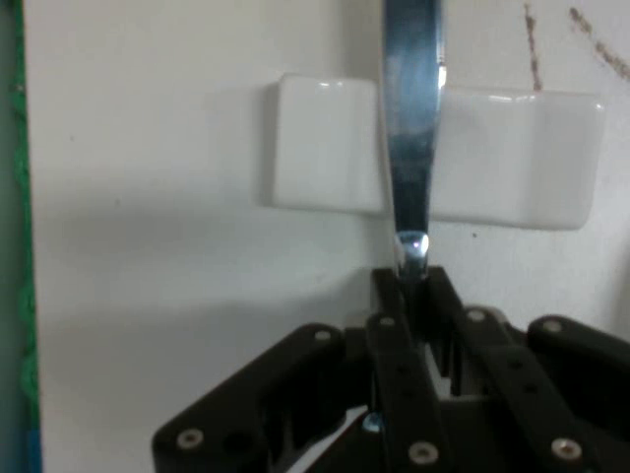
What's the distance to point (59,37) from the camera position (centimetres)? Approximately 21.0 cm.
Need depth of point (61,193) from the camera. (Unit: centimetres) Approximately 21.4 cm.
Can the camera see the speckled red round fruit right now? No.
